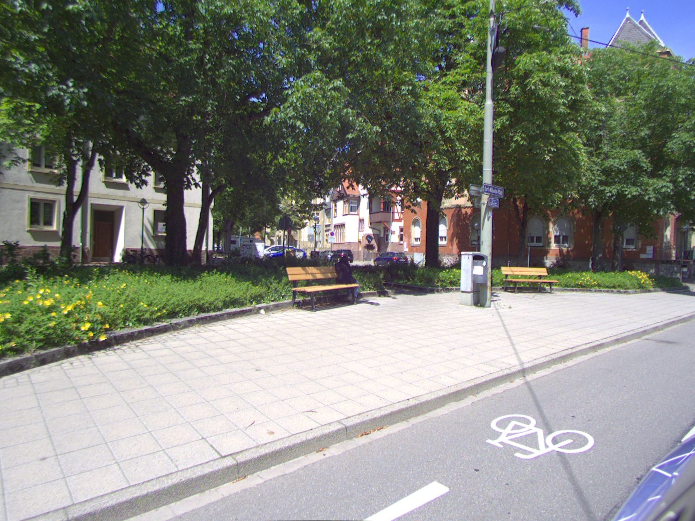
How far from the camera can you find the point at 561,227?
36670mm

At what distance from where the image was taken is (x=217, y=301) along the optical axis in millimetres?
7380

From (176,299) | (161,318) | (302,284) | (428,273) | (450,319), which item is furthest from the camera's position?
(428,273)

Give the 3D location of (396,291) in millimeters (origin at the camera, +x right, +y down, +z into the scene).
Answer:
(1483, 906, 13331)

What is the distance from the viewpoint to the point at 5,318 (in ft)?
14.0

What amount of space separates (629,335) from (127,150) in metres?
12.1

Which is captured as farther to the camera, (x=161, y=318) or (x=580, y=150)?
(x=580, y=150)

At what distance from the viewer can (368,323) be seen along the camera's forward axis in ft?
25.1

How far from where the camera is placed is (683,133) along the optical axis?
17.9 meters

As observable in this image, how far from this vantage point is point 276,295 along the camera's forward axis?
29.4 ft

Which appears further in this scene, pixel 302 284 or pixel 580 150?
pixel 580 150

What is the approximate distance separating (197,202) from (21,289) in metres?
24.2

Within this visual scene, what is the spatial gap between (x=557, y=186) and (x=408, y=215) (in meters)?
28.5

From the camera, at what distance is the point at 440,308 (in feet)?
32.8

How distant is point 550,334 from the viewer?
785cm

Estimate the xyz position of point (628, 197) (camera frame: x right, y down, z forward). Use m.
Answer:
(12.77, -2.75, 20.50)

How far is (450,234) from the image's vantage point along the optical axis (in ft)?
123

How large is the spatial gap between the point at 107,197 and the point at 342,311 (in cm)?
2188

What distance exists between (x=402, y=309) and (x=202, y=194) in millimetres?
18550

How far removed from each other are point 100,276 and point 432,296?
8341 mm

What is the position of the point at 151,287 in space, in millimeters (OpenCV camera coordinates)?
(-3256, 426, 6972)

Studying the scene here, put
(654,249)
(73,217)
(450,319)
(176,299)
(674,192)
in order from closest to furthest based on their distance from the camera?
1. (176,299)
2. (450,319)
3. (674,192)
4. (73,217)
5. (654,249)

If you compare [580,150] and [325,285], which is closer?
[325,285]
